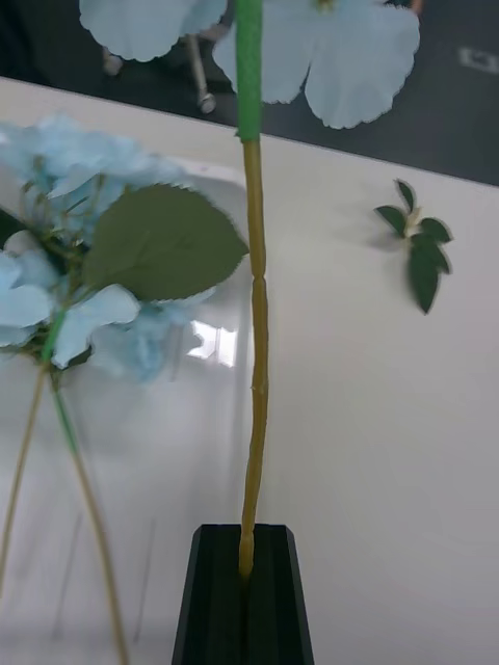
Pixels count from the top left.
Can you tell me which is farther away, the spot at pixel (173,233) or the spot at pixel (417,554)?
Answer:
the spot at pixel (417,554)
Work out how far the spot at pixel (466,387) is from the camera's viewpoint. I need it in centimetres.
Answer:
39.5 cm
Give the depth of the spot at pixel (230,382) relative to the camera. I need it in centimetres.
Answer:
34.4 cm
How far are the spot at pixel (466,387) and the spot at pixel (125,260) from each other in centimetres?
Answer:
33.6 cm
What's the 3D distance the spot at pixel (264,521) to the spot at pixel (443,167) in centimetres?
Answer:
179.4 cm
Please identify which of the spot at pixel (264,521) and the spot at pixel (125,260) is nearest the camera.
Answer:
the spot at pixel (125,260)
